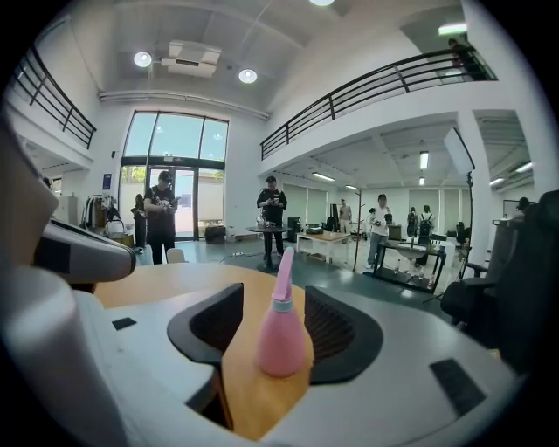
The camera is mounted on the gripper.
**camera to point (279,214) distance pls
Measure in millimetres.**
2507

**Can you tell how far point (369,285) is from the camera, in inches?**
61.7

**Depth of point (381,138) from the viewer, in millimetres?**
1852

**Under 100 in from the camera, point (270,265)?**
Yes.

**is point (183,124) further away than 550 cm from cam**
No.

